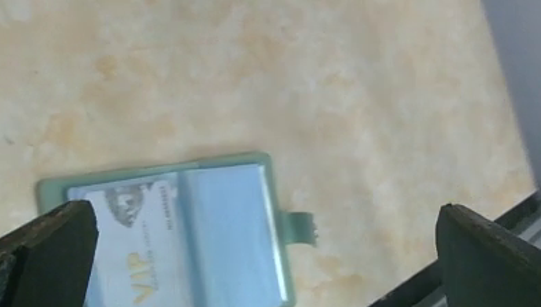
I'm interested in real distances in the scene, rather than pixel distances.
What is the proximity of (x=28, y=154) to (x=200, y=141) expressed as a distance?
0.362ft

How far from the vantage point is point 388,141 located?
1.697 ft

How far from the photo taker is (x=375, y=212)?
0.483 metres

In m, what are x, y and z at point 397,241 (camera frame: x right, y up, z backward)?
(0.105, -0.073, -0.498)

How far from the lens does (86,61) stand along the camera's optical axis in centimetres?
33.0

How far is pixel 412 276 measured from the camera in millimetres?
504

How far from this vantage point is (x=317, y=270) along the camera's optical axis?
426mm

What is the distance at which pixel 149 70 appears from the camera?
1.176 feet

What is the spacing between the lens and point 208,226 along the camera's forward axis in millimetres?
357

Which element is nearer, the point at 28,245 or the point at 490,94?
the point at 28,245

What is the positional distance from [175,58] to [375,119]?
0.665 feet

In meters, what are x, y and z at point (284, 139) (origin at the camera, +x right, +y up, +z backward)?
(0.010, 0.010, -0.428)

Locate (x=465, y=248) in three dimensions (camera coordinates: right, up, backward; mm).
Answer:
(42, -20, -128)

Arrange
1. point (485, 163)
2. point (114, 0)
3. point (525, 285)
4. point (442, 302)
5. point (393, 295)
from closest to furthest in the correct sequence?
point (525, 285), point (114, 0), point (393, 295), point (442, 302), point (485, 163)

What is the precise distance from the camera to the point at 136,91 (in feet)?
1.147

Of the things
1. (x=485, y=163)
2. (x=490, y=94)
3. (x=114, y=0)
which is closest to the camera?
(x=114, y=0)

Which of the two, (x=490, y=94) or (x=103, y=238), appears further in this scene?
(x=490, y=94)

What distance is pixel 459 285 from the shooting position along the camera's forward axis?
133 millimetres

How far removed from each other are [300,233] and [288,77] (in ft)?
0.389

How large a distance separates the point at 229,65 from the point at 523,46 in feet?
1.552

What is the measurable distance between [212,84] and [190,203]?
8.6 cm

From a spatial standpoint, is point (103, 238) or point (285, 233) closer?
point (103, 238)

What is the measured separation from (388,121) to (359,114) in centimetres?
4.1
